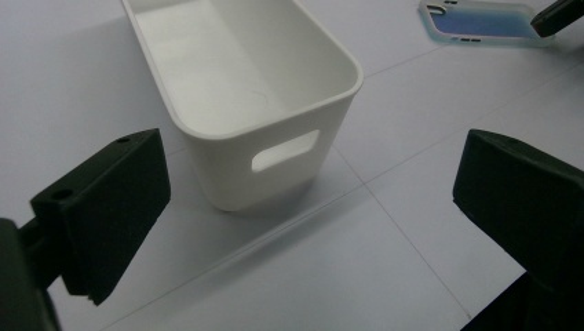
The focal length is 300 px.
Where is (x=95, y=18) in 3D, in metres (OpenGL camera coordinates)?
(-0.202, 0.152, -0.305)

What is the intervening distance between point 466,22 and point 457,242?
286 millimetres

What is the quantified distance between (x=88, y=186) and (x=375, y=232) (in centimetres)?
18.3

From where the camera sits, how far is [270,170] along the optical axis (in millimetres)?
175

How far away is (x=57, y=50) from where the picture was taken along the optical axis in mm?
277

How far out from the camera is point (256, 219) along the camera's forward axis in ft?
0.67

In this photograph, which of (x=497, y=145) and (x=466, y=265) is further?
(x=466, y=265)

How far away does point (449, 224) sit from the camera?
0.22 metres

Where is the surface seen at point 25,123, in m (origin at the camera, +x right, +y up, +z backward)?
(-0.208, 0.033, -0.231)

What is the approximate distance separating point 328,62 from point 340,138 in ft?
0.28

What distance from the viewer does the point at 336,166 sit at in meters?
0.23

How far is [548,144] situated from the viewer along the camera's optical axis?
0.27 metres

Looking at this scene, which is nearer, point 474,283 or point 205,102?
point 474,283

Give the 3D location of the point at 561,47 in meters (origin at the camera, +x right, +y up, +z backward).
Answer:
(0.316, 0.139, -0.349)

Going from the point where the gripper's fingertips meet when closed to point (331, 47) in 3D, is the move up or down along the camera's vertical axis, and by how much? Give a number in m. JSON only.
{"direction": "up", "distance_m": 0.062}

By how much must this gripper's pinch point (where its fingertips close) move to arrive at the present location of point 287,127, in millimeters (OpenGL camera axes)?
(-7, 13, -32)

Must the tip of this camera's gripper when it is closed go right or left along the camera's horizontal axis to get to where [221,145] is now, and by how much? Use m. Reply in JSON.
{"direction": "left", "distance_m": 0.035}

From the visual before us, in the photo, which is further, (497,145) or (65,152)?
(65,152)

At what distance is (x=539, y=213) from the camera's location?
0.212ft

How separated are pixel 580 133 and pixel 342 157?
234mm

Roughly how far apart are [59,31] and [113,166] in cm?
32.0

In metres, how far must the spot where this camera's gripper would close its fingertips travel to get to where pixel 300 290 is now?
0.11

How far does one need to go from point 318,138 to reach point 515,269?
0.549ft

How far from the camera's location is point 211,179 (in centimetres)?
16.1

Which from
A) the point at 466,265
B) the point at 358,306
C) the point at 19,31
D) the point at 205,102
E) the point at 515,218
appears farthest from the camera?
the point at 19,31

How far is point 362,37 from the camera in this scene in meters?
0.33

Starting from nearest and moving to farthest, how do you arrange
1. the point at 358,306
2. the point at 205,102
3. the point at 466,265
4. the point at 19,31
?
the point at 358,306, the point at 466,265, the point at 205,102, the point at 19,31
